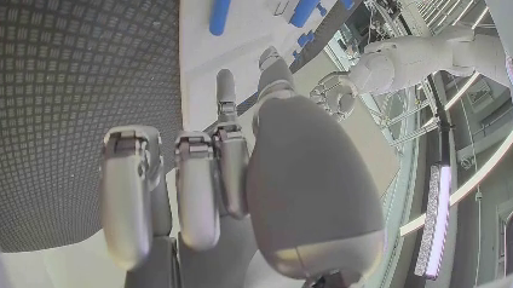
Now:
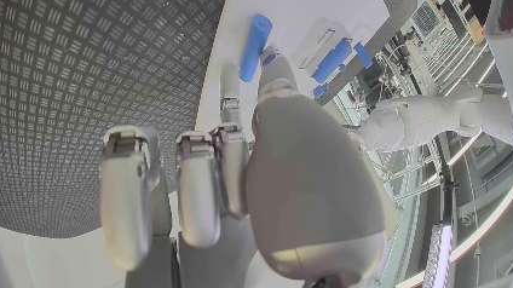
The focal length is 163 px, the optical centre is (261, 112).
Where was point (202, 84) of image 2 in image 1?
[178, 46]
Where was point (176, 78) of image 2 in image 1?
[151, 44]
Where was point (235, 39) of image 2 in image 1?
out of view
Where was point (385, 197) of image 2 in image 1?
[384, 143]
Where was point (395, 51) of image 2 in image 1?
out of view
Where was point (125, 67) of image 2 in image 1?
[102, 45]
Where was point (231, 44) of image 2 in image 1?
[197, 0]
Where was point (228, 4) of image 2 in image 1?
out of view
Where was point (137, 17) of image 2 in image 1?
out of view
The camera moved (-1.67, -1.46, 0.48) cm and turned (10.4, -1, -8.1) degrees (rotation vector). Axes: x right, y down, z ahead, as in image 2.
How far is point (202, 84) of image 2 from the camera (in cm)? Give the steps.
In image 1: (178, 46)
Lens distortion: too large to triangulate
Depth by eye ≈ 14.5 cm
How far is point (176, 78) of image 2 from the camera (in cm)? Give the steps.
In image 1: (151, 44)
Lens distortion: too large to triangulate
Depth by eye ≈ 11.8 cm
